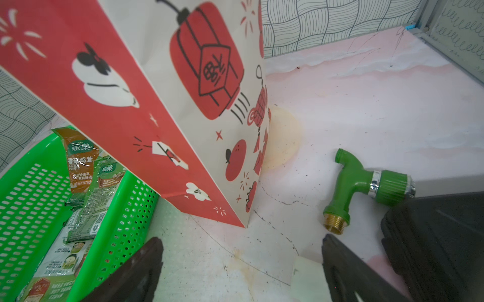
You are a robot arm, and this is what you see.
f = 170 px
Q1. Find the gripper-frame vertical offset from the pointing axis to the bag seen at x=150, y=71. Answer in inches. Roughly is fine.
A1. Up: 3 in.

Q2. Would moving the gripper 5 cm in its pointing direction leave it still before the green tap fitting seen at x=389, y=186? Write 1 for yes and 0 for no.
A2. 1

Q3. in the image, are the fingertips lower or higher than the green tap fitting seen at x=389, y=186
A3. Lower.

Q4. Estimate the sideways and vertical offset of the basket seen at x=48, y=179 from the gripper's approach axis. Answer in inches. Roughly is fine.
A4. Left: 14 in and down: 4 in.

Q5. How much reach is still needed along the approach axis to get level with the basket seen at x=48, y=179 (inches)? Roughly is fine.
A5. ~7 in.

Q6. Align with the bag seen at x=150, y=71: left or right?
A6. Left.

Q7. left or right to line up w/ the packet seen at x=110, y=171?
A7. Left.

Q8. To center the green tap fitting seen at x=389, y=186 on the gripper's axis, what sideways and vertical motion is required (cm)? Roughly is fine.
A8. Right: 16 cm and down: 3 cm.

